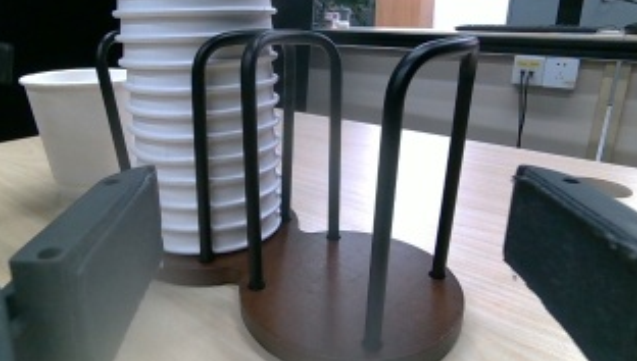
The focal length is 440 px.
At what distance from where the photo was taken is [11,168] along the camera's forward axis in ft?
1.324

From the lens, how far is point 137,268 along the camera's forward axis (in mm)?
90

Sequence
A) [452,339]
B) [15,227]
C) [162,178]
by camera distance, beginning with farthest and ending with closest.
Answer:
[15,227] > [162,178] > [452,339]

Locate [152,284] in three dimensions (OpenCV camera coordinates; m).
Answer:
(-0.089, 0.055, 0.233)

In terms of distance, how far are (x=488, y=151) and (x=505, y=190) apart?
0.120m

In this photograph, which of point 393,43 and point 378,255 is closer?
point 378,255

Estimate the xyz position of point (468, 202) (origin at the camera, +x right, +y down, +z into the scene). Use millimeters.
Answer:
(115, 17, 347)

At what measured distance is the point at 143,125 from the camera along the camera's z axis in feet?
0.723

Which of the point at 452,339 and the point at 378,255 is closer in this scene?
the point at 378,255

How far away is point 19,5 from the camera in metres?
1.051

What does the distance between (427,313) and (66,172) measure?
0.279m

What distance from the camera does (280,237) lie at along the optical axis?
0.262 metres

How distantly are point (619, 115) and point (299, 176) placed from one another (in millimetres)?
1264

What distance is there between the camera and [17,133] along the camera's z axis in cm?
107.4

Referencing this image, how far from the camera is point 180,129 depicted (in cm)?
21.5

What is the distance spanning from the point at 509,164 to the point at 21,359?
0.445 meters

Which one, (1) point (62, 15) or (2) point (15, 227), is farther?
(1) point (62, 15)

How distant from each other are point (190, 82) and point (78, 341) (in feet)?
0.524

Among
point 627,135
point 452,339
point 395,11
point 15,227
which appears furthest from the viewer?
point 395,11

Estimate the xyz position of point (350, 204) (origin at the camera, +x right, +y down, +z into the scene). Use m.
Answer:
(0.024, 0.018, 0.343)

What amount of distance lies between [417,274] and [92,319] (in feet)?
0.591

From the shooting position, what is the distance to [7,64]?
26.2 centimetres

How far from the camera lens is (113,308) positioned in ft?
0.255
